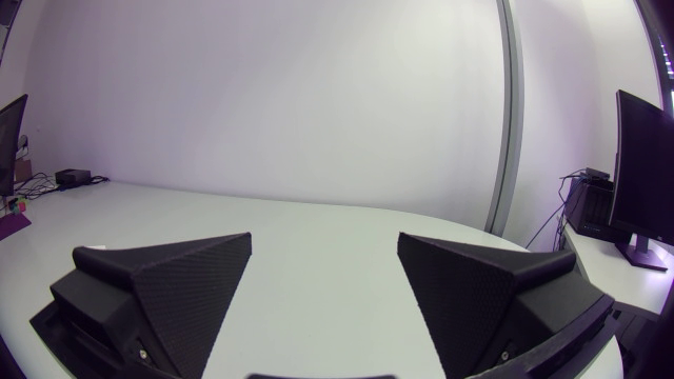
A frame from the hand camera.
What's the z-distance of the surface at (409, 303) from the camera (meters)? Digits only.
0.319

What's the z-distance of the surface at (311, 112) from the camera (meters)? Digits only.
0.743

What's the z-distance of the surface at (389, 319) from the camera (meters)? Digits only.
0.286

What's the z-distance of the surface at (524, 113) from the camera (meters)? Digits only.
0.748

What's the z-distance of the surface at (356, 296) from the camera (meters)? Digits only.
0.339

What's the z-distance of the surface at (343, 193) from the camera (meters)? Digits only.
0.800

